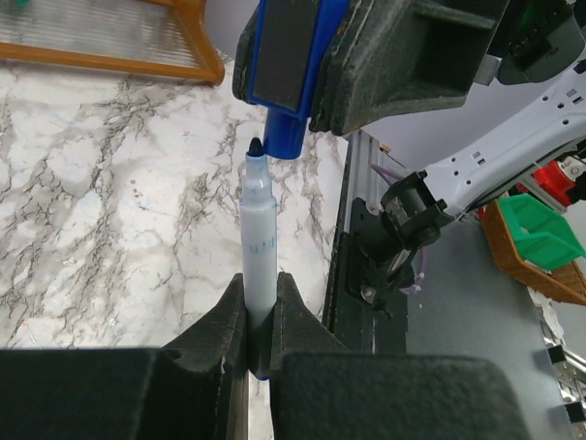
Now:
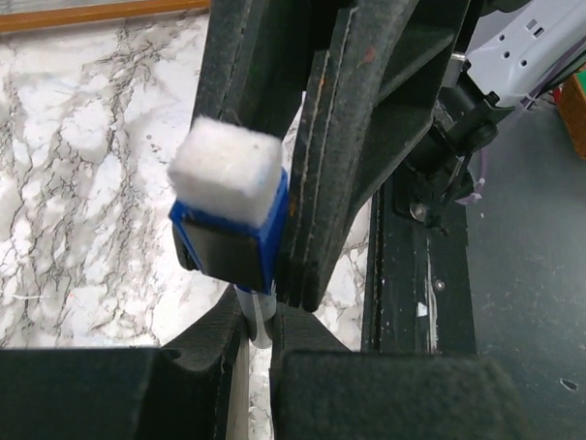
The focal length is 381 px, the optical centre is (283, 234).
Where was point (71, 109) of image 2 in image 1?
[61, 141]
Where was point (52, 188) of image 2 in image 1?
[27, 212]
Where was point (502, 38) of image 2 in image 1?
[453, 160]
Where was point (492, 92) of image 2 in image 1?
[442, 200]
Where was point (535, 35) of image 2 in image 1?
[478, 163]
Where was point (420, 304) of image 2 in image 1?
hidden
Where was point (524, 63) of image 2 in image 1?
[468, 182]
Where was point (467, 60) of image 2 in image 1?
[424, 170]
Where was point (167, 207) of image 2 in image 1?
[140, 251]
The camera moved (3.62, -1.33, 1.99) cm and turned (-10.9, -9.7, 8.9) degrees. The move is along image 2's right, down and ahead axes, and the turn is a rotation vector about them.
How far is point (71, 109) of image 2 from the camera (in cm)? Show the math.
Match in image 1: (61, 141)
Lens distortion: small
Without the rotation = (61, 141) rotated by (10.9, 9.7, -8.9) degrees = (114, 102)
Parallax in x = 114 - 71 = 43 px
Pixels from centre = 114 - 283 = -169 px
Depth = (focal length × move right - pixels from centre × move ahead) / parallax = (381 × 3.62 - (-169) × 1.99) / 43 = (1379.22 - (-336.31)) / 43 = 1715.53 / 43 = 39.9 cm
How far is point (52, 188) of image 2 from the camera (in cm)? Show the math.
Match in image 1: (27, 212)
Lens distortion: small
Without the rotation = (27, 212) rotated by (10.9, 9.7, -8.9) degrees = (102, 176)
Parallax in x = 102 - 52 = 50 px
Pixels from centre = 102 - 283 = -181 px
Depth = (focal length × move right - pixels from centre × move ahead) / parallax = (381 × 3.62 - (-181) × 1.99) / 50 = (1379.22 - (-360.19)) / 50 = 1739.41 / 50 = 34.8 cm
